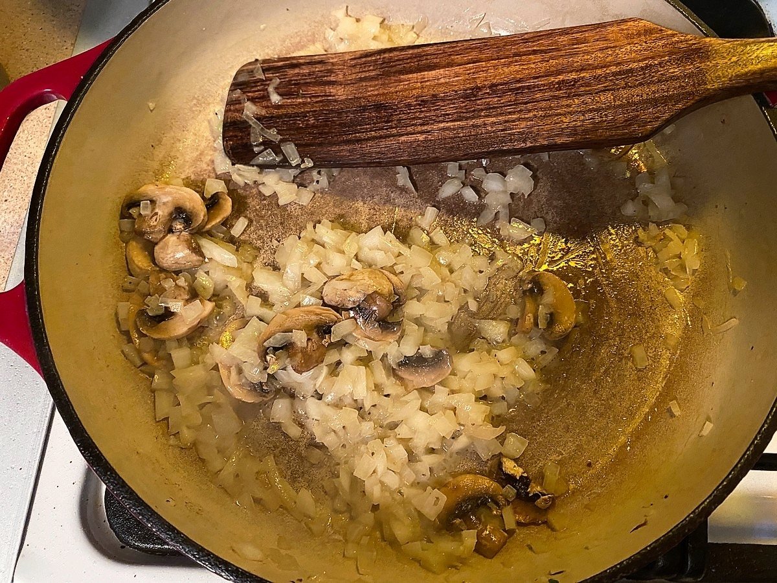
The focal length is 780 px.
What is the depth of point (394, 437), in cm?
32.6
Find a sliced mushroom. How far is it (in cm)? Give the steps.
Position in the image: (473, 510)
Edges: (457, 475), (496, 552)
Span in pixels = sqrt((496 - 457)^2 + (552 - 475)^2) = 86 px
Physical span: about 3.5 cm
Depth = focal length * physical span / span in pixels = 780 * 3.5 / 86 = 31.7 cm
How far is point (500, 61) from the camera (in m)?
0.328
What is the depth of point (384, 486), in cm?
32.2
